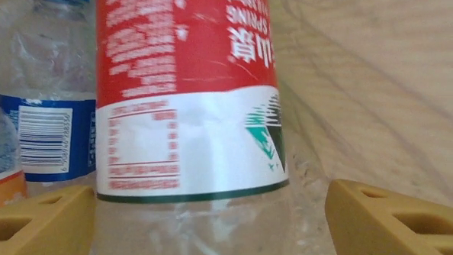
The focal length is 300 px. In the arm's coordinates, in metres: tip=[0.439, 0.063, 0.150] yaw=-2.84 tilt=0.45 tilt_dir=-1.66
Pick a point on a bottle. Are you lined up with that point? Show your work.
Bottle: pixel (192, 168)
Spot straight below the gripper: (208, 194)
Offset right in the picture ≈ -0.007 m
Offset up in the picture ≈ 0.013 m
Picture right, in the arm's axes = (cos(yaw), sin(yaw)) = (cos(-2.84), sin(-2.84)) = (-0.955, -0.297)
Picture up, in the arm's axes = (-sin(yaw), cos(yaw)) = (0.297, -0.955)
Move = offset right × picture right + offset up × picture up = -0.007 × (-0.955, -0.297) + 0.013 × (0.297, -0.955) = (0.011, -0.010) m
New position = tip + move = (0.439, 0.063) + (0.011, -0.010) = (0.450, 0.053) m
Length of the move = √(0.011² + (-0.010)²) = 0.015 m
Lined up (within 0.02 m)? 0.015 < 0.02, so yes
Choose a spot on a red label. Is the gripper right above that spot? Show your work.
Red label: pixel (184, 22)
Spot straight below the gripper: (208, 194)
Offset right in the picture ≈ -0.009 m
Offset up in the picture ≈ 0.053 m
Picture right, in the arm's axes = (cos(yaw), sin(yaw)) = (cos(-2.84), sin(-2.84)) = (-0.955, -0.297)
Picture up, in the arm's axes = (-sin(yaw), cos(yaw)) = (0.297, -0.955)
Move = offset right × picture right + offset up × picture up = -0.009 × (-0.955, -0.297) + 0.053 × (0.297, -0.955) = (0.024, -0.048) m
New position = tip + move = (0.439, 0.063) + (0.024, -0.048) = (0.463, 0.015) m
Length of the move = √(0.024² + (-0.048)²) = 0.054 m
Lined up (within 0.02 m)? 0.054 ≥ 0.02, so no
